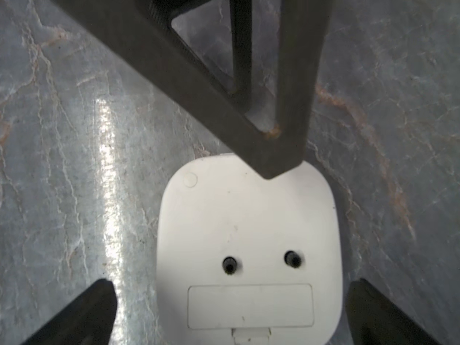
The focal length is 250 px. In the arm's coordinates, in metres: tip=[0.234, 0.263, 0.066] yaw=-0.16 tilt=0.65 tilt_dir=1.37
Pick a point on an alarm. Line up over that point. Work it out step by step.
Alarm: pixel (250, 245)
Where the gripper would land: (228, 280)
Offset right in the picture ≈ 0.010 m
Offset up in the picture ≈ 0.015 m
Picture right, in the arm's axes = (cos(yaw), sin(yaw)) = (cos(-0.16), sin(-0.16)) = (0.987, -0.159)
Picture up, in the arm's axes = (-sin(yaw), cos(yaw)) = (0.159, 0.987)
Move = offset right × picture right + offset up × picture up = 0.010 × (0.987, -0.159) + 0.015 × (0.159, 0.987) = (0.012, 0.013) m
Target = tip + move = (0.234, 0.263) + (0.012, 0.013) = (0.246, 0.276) m
Distance to move = √(0.012² + 0.013²) = 0.018 m
Lined up to begin with (within 0.02 m)? 0.018 < 0.02, so yes
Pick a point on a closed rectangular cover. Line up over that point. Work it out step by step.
Closed rectangular cover: pixel (250, 306)
Where the gripper would land: (228, 280)
Offset right in the picture ≈ 0.010 m
Offset up in the picture ≈ -0.010 m
Picture right, in the arm's axes = (cos(yaw), sin(yaw)) = (cos(-0.16), sin(-0.16)) = (0.987, -0.159)
Picture up, in the arm's axes = (-sin(yaw), cos(yaw)) = (0.159, 0.987)
Move = offset right × picture right + offset up × picture up = 0.010 × (0.987, -0.159) + (-0.010) × (0.159, 0.987) = (0.008, -0.011) m
Target = tip + move = (0.234, 0.263) + (0.008, -0.011) = (0.242, 0.252) m
Distance to move = √(0.008² + (-0.011)²) = 0.014 m
Lined up to begin with (within 0.02 m)? 0.014 < 0.02, so yes
